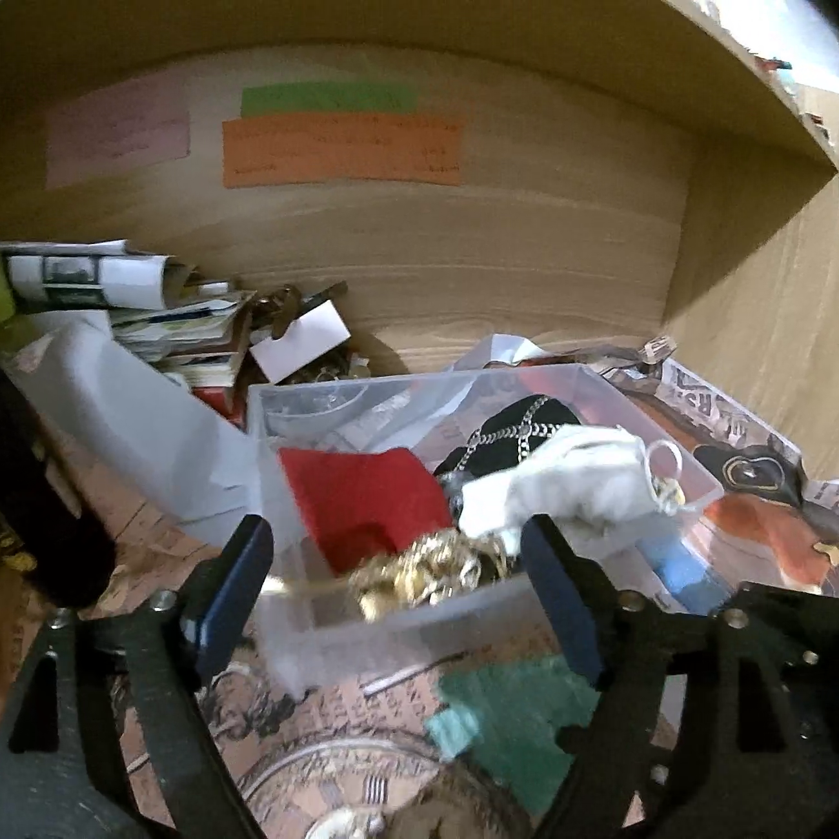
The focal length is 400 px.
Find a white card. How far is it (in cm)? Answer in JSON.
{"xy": [317, 330], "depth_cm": 29.0}
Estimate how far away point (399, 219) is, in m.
0.32
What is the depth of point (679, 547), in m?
0.23
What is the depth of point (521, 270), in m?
0.38
